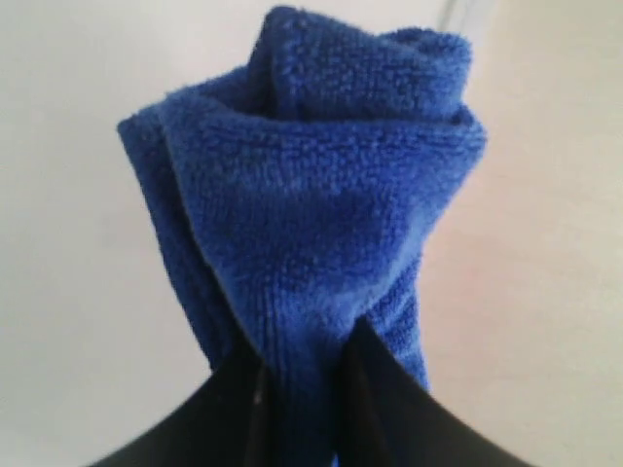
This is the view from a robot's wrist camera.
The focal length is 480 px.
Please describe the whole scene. A folded, fuzzy blue cloth hangs or is held up close to the camera, filling the middle of the view. Dark gripper fingers show at the bottom edge, around the lower part of the cloth. Behind it is a pale, blurry surface with little else on it.
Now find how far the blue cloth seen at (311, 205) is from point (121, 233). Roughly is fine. A string stretched from point (121, 233) to the blue cloth seen at (311, 205) would measure 0.10 metres.
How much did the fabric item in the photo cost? The photo doesn't show what it cost, so I can't tell.
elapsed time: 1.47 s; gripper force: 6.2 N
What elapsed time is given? 1.47 s
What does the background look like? A plain, pale, blurry surface.
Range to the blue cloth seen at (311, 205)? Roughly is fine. The z-distance from the camera to the blue cloth seen at (311, 205) is 0.08 metres.
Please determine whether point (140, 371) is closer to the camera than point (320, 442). No.
